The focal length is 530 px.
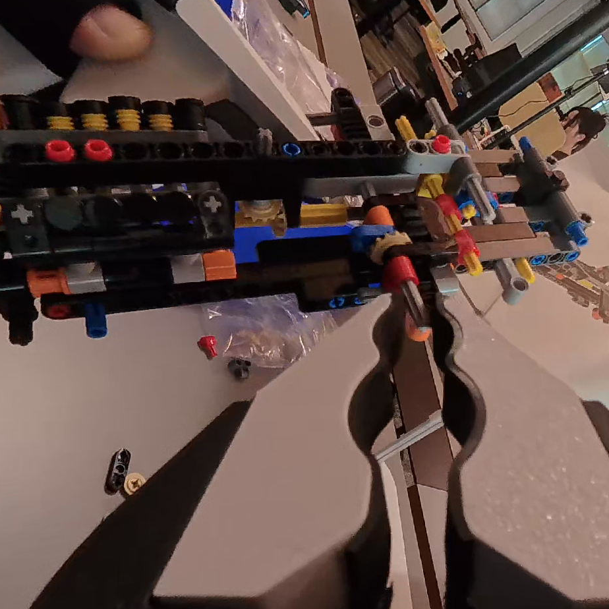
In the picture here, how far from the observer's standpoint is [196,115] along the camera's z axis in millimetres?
166

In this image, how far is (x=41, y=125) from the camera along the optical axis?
160mm

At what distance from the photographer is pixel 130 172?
15.4 centimetres

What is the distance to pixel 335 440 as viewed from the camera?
8.5 cm

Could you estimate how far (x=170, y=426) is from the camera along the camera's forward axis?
13.65 inches

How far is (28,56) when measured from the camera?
0.20 meters

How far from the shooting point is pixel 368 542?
6.7 centimetres

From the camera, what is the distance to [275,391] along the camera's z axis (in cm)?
9.9

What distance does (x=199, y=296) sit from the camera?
16.3cm

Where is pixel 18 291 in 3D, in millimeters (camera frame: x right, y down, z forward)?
(-66, -1, 149)

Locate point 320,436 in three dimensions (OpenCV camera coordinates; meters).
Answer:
(0.003, 0.022, 0.086)

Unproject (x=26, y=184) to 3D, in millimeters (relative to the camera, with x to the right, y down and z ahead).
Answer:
(-64, -27, 151)
